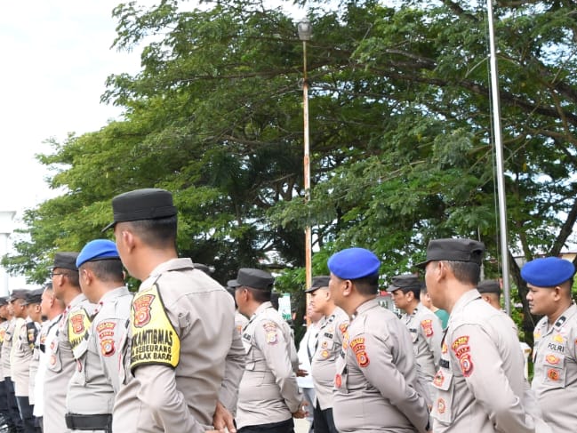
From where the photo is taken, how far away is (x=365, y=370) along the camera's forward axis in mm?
4282

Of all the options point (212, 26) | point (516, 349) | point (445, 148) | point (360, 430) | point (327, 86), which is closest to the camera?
point (516, 349)

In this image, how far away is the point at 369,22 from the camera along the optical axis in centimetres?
1646

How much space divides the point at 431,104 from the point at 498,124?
3.99 metres

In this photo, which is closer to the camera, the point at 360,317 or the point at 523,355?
the point at 523,355

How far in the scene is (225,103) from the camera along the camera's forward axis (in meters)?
17.1

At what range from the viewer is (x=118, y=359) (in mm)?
3258

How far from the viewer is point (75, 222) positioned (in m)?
20.8

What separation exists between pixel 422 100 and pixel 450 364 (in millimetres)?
12672

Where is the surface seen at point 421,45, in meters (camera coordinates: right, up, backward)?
(2.32, 2.97, -15.58)

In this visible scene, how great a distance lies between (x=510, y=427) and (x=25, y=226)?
42461 mm

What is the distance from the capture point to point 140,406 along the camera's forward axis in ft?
9.68

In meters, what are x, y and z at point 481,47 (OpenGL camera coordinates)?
(2.80, 2.45, -13.05)

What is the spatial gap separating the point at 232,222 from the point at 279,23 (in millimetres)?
5134

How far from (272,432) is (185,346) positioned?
2.50 metres

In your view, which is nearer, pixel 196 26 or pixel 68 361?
pixel 68 361

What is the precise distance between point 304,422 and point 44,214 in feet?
57.3

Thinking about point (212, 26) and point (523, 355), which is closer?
point (523, 355)

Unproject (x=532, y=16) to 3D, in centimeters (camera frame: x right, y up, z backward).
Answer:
(345, 282, -1274)

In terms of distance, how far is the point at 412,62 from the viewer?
1567cm

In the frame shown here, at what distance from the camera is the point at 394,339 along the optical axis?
4389mm

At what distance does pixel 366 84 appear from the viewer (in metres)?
18.9

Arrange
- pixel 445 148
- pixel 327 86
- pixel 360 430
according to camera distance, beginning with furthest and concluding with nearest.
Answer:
pixel 327 86
pixel 445 148
pixel 360 430
